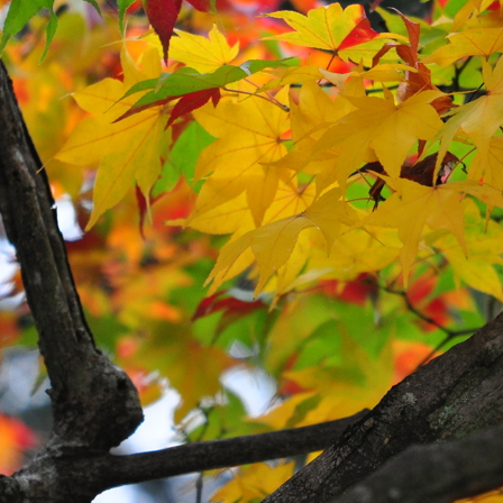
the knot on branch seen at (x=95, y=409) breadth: 5.4 cm
